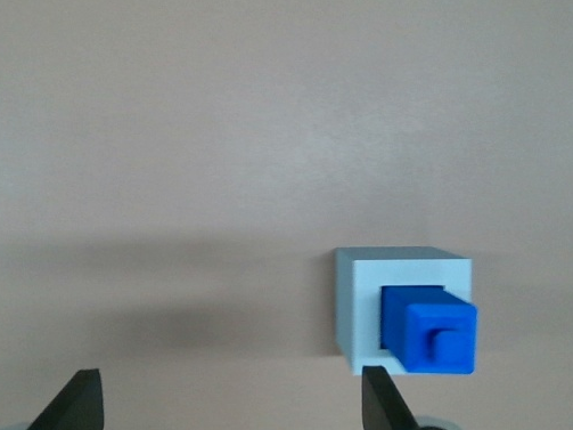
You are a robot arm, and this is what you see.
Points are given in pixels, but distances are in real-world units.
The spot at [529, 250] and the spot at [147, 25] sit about 41.8 cm from each other.
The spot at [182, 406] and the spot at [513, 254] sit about 35.0 cm from each other.
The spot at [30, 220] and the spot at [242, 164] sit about 20.5 cm from each other.
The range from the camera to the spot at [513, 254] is 43.2 cm.
